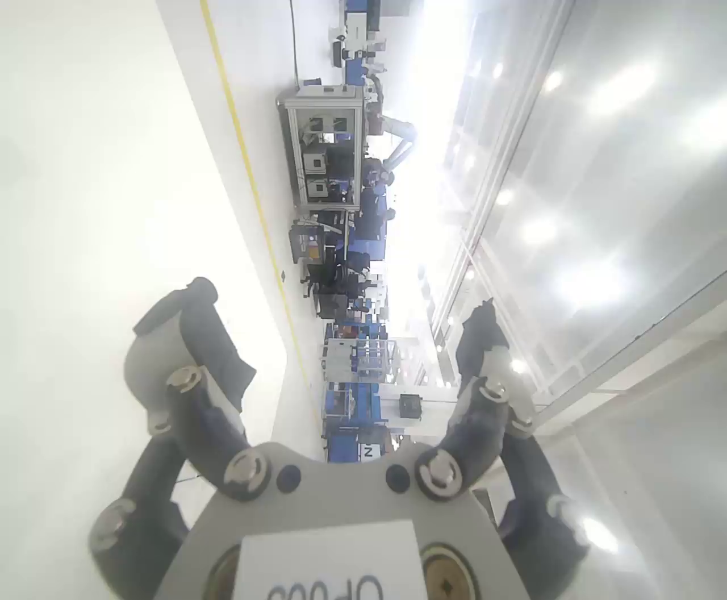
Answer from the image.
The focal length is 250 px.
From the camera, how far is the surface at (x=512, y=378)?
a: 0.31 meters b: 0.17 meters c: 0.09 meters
c
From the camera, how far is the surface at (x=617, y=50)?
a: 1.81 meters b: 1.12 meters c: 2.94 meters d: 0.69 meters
c
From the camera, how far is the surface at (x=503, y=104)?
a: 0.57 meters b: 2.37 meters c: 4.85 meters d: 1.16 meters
c
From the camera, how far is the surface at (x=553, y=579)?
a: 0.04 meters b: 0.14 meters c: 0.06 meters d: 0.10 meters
c
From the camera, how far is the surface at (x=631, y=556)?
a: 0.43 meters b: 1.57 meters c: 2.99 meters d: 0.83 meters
c
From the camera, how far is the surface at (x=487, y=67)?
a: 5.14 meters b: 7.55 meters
a
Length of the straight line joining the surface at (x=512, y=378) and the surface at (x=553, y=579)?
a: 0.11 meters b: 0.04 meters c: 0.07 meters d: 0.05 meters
d
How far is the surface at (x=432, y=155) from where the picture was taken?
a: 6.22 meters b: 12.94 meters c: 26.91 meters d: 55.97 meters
a
